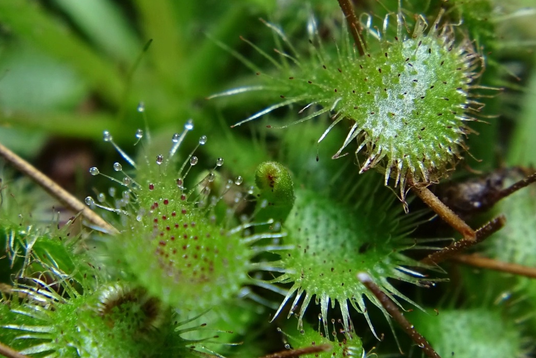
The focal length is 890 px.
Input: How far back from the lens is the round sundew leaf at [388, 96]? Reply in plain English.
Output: 0.036 m from the camera.
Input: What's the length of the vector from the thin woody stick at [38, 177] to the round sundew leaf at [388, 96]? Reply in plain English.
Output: Somewhere around 0.016 m.
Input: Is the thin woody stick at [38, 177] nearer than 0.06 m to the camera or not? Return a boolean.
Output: true
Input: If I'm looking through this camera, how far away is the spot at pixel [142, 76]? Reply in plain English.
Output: 0.051 m.
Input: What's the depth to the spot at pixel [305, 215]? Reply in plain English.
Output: The depth is 0.039 m.
